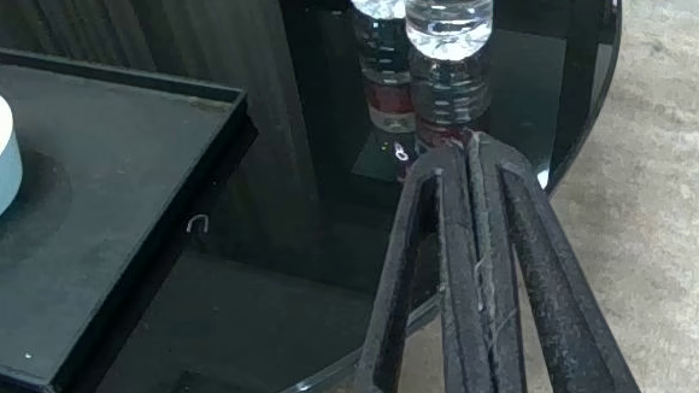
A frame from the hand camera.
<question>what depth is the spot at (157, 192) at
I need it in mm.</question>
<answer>It's roughly 509 mm from the lens.</answer>
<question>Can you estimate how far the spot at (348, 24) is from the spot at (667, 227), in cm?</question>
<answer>They're about 57.4 cm apart.</answer>
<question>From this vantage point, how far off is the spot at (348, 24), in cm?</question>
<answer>Looks like 62.0 cm.</answer>
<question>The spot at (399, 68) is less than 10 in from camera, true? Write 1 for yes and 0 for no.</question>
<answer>0</answer>
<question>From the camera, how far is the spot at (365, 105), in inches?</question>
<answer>That's 21.7 in.</answer>
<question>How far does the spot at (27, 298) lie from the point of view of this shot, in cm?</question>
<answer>I'd estimate 45.9 cm.</answer>
